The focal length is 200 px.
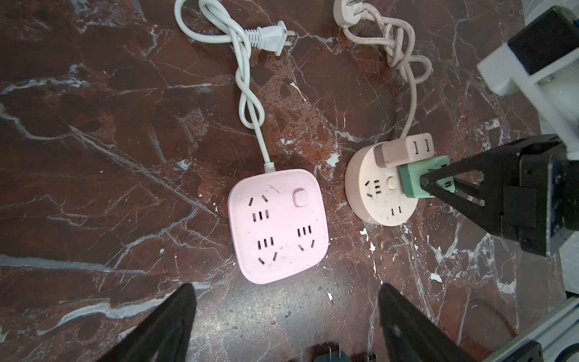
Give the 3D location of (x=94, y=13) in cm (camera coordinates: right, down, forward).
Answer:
(-17.7, -14.2, 18.6)

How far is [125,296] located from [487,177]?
32.0cm

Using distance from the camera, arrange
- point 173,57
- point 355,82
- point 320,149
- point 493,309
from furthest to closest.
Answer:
point 493,309, point 355,82, point 320,149, point 173,57

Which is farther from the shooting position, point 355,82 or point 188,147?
point 355,82

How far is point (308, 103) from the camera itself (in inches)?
10.12

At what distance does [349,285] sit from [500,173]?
18.8 centimetres

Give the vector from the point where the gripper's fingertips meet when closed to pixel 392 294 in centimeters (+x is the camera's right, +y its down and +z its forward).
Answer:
(4.4, -0.7, -1.1)

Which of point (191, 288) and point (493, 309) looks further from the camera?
point (493, 309)

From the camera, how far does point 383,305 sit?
0.09m

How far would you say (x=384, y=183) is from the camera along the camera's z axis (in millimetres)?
254

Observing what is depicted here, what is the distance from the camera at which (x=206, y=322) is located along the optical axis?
201mm

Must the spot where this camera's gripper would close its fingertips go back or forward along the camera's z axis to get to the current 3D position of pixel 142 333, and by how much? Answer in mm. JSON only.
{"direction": "back", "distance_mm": 29}

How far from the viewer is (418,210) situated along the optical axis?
1.022 feet

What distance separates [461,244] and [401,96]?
0.25m

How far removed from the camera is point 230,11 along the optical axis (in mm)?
231

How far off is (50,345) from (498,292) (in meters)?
0.61

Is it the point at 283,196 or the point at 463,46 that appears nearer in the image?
the point at 283,196

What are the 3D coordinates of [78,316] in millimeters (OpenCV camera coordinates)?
(-174, 105, 168)

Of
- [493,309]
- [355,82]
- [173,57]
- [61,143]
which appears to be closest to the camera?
[61,143]

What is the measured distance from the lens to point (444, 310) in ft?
1.04

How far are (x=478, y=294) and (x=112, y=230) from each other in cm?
53.0

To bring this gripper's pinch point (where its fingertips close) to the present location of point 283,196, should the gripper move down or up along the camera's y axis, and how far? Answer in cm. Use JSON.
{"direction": "up", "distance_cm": 3.6}

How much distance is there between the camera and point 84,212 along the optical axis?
0.17 metres

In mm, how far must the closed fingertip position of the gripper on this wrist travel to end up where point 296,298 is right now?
161

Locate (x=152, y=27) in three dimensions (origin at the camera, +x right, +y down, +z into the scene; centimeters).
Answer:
(-13.5, -14.2, 20.1)

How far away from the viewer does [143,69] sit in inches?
7.73

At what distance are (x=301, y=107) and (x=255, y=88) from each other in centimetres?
5.9
